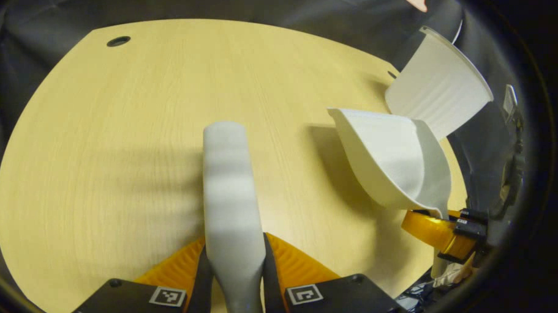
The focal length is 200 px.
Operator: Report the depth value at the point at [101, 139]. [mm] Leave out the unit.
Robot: 148
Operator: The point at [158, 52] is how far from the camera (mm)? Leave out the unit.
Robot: 238
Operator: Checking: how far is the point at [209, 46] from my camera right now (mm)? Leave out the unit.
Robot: 284
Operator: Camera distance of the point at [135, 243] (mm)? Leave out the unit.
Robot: 122
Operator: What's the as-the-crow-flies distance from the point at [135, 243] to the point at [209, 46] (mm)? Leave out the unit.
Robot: 356
